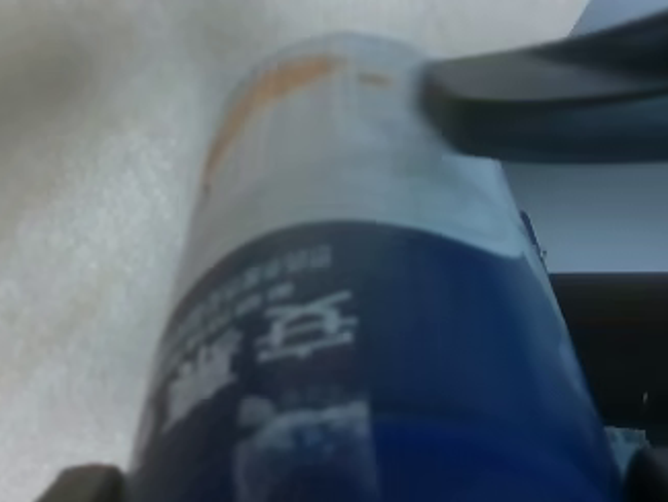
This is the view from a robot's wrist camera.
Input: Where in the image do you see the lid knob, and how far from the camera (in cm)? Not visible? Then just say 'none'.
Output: none
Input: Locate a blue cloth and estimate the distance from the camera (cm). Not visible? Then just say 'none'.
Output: none
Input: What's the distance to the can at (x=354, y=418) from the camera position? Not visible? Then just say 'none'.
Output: 9.6 centimeters
